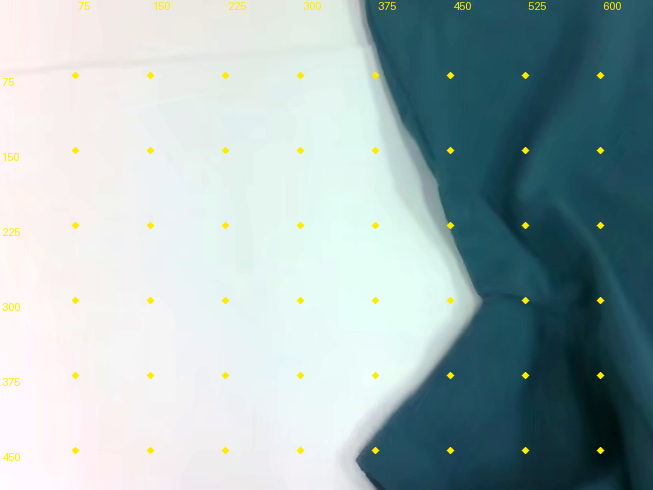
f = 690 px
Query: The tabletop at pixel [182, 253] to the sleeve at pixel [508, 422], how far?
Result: Around 135 mm.
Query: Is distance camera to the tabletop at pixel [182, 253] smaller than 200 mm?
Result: No.
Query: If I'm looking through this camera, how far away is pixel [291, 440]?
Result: I'd estimate 234 mm.
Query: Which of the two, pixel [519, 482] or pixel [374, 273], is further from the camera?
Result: Pixel [374, 273] is more distant.
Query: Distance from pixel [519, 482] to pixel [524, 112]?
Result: Approximately 157 mm.
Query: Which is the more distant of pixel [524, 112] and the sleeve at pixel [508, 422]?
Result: pixel [524, 112]
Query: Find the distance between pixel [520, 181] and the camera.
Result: 278 mm.
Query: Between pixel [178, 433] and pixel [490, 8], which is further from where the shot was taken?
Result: Pixel [490, 8] is farther.
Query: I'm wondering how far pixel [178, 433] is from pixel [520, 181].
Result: Around 163 mm.
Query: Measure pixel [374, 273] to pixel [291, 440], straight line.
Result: My estimate is 71 mm.
